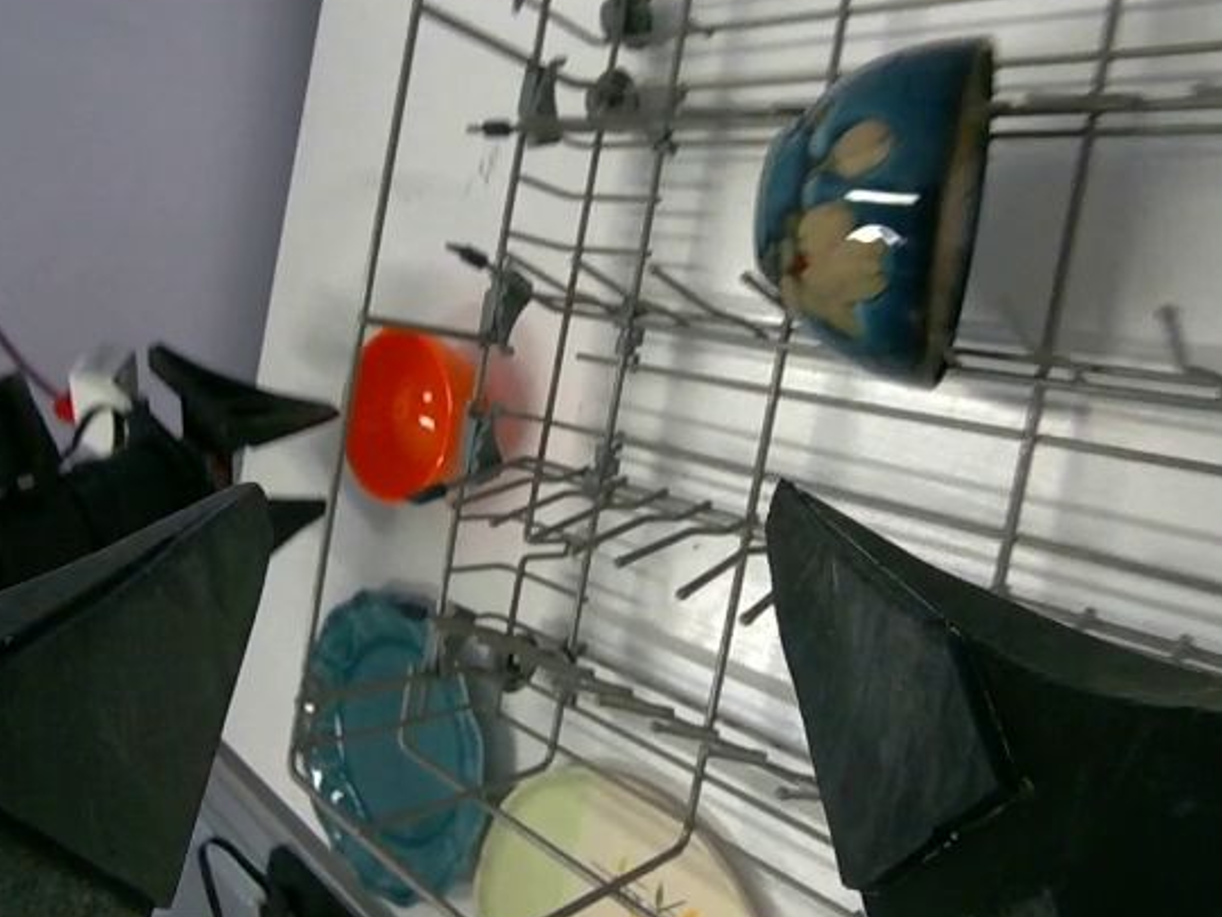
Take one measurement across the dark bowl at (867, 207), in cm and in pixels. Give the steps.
Actual span ≈ 10.0 cm
Edge pixels: (840, 352), (895, 52)
Apparent span = √((895 - 840)² + (352 - 52)²) = 305 px
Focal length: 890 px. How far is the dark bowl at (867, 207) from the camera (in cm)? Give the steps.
Depth = focal length · actual span / apparent span = 890 · 10.0 / 305 = 29.2 cm
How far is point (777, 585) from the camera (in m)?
0.142
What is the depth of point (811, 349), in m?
0.413
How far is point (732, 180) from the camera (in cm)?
46.9
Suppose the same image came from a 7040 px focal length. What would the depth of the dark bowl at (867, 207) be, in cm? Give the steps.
Depth = focal length · actual span / apparent span = 7040 · 10.0 / 305 = 230.8 cm
